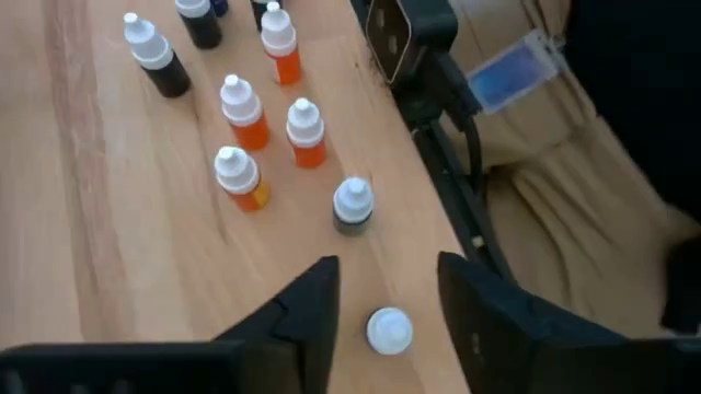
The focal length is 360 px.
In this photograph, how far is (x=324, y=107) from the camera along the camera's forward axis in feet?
0.655

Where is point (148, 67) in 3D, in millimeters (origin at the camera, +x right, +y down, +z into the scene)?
(-101, -66, 173)

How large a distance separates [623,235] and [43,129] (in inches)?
20.30

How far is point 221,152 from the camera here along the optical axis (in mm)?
139

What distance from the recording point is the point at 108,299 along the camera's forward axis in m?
0.162

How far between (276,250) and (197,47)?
5.13 inches

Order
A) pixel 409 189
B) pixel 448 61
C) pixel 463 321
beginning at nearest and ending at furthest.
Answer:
pixel 463 321
pixel 448 61
pixel 409 189

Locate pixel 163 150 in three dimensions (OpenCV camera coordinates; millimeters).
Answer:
(-100, -27, 186)

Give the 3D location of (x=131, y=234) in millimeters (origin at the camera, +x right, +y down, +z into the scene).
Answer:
(-108, 16, 172)

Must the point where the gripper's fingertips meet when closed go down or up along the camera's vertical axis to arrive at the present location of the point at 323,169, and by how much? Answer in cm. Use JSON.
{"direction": "up", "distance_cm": 3.6}

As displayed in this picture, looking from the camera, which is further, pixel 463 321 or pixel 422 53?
pixel 422 53

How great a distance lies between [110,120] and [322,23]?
0.437 feet

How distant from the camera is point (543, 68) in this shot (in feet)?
1.453

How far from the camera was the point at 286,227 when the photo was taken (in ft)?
0.583

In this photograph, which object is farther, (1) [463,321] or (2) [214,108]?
(2) [214,108]

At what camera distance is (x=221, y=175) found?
14.2 centimetres

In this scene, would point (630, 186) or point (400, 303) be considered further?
point (630, 186)

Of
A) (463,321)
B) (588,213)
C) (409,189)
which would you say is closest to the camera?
(463,321)

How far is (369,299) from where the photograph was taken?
0.556ft

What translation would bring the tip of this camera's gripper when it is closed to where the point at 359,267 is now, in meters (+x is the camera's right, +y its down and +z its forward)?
(-0.007, 0.013, 0.064)

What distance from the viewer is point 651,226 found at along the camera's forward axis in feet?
1.285

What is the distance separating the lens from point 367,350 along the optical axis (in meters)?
0.163

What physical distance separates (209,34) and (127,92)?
56 mm

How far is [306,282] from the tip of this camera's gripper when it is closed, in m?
0.033

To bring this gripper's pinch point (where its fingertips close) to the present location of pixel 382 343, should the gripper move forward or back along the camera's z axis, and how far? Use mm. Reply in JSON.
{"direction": "forward", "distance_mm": 23}

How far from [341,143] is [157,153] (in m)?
0.097

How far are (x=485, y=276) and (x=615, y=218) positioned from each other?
403 millimetres
